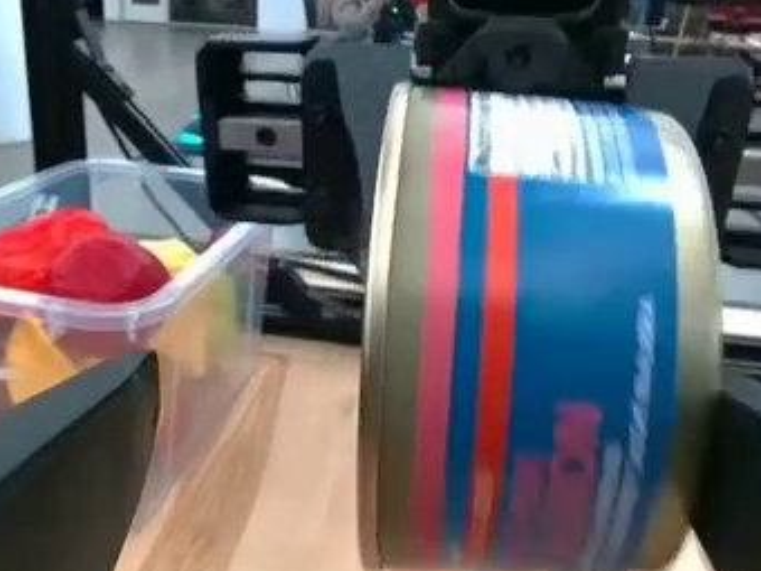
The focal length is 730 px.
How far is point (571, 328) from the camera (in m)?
0.09
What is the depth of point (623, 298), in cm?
8.5
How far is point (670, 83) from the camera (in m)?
0.17
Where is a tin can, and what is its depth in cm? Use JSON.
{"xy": [545, 310], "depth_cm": 8.6}
